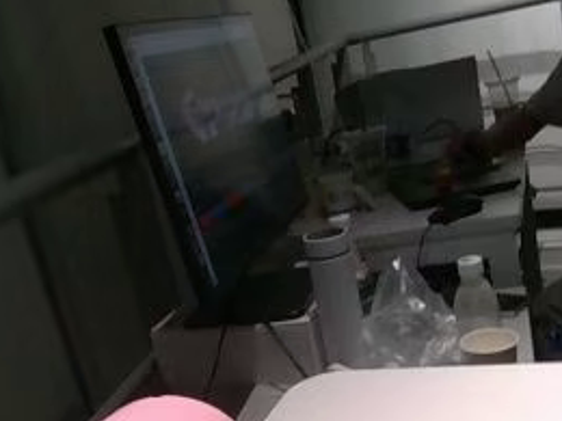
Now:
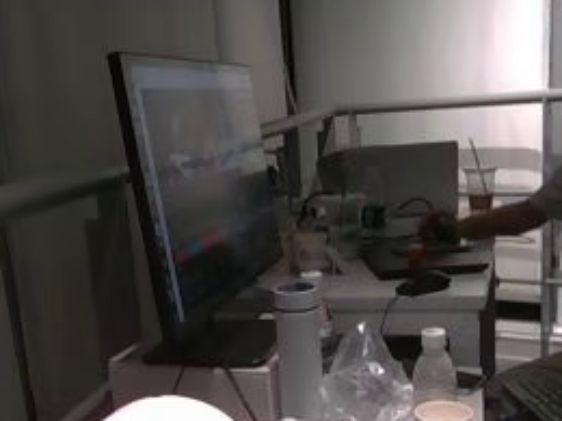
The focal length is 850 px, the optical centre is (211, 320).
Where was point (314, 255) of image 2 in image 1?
[342, 196]
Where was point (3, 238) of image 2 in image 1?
[29, 225]
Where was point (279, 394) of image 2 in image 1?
[323, 342]
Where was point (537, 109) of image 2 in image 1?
[554, 7]
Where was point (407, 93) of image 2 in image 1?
[418, 11]
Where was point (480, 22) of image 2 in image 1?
out of view
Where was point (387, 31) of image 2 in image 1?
out of view
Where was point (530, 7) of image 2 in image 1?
out of view
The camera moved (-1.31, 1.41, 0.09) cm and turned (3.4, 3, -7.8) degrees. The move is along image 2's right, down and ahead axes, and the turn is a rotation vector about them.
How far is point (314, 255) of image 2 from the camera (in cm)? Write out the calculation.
Same point in image 1: (342, 196)
Lens distortion: small
Without the rotation = (342, 196) rotated by (-3.4, -3, 7.8) degrees = (308, 263)
Disparity in y = 263 − 255 = 8 px, too small to triangulate
Estimated depth ≈ 183.1 cm
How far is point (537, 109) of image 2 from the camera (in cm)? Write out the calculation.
Same point in image 1: (554, 7)
Lens distortion: small
Without the rotation = (554, 7) rotated by (-3.4, -3, 7.8) degrees = (532, 113)
Disparity in x = 532 − 537 = -5 px, too small to triangulate
Estimated depth ≈ 309.9 cm
